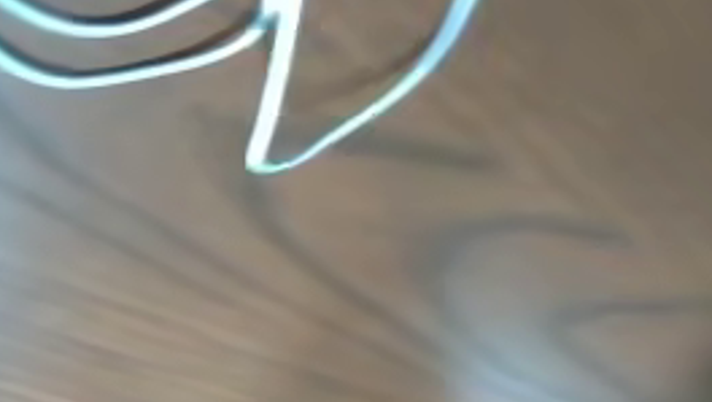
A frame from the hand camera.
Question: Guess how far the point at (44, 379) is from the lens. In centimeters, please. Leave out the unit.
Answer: 29.4

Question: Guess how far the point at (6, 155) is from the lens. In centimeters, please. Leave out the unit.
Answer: 23.8

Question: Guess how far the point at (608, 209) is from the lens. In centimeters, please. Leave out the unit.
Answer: 37.1

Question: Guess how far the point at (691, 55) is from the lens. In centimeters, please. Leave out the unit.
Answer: 33.6

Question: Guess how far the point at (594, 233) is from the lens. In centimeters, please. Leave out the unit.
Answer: 37.6

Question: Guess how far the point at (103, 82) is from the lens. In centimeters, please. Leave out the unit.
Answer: 23.9

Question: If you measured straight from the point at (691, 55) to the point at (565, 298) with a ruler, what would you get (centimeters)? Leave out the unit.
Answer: 11.7

